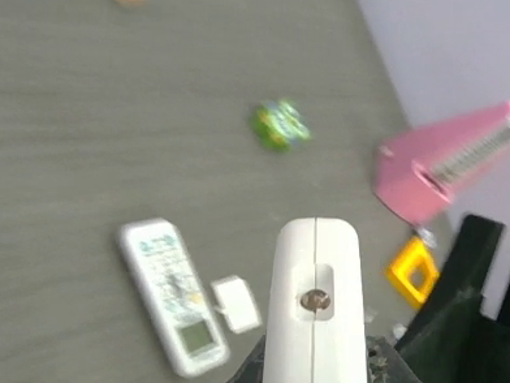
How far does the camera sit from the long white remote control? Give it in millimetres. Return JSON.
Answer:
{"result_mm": 467}
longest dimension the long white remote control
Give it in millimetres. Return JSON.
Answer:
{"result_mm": 134}
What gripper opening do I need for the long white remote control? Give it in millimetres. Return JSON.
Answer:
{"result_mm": 50}
